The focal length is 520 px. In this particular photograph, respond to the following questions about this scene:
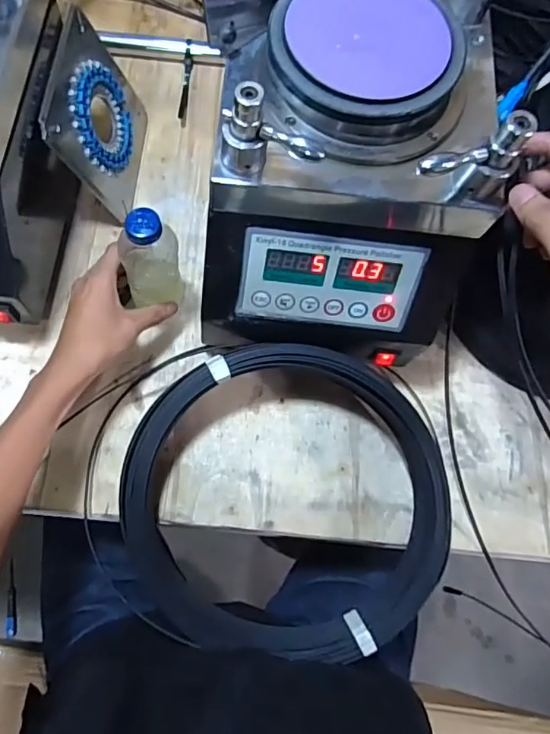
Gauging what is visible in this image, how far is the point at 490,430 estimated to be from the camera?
0.607 meters

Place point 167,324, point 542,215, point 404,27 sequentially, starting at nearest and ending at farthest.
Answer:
1. point 542,215
2. point 404,27
3. point 167,324

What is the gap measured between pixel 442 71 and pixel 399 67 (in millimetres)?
31

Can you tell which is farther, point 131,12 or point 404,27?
point 131,12

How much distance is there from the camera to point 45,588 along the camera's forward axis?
0.597 meters

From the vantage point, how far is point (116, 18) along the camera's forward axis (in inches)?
27.36

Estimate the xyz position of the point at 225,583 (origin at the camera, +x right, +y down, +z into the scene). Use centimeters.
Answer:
(-12.6, 49.0, 123.6)

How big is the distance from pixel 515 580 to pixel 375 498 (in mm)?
975

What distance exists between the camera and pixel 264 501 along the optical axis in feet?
1.819

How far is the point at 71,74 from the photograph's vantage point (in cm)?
49.6

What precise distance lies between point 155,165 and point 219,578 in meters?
0.948

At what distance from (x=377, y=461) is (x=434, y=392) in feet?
0.330

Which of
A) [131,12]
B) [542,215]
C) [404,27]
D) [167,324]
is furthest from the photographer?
[131,12]

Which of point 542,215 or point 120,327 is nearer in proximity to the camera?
point 542,215

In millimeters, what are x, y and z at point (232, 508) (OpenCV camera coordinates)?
(-49, 143, 550)

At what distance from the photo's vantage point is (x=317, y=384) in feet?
1.954

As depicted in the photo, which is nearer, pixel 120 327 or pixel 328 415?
pixel 120 327

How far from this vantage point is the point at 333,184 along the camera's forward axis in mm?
389

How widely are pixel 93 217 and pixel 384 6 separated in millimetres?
389

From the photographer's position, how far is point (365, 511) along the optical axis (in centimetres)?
56.7

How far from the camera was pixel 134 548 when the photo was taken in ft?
1.629

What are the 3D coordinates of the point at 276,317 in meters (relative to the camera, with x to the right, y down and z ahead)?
(-0.003, -0.048, 0.486)

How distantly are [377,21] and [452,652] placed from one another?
4.400 feet
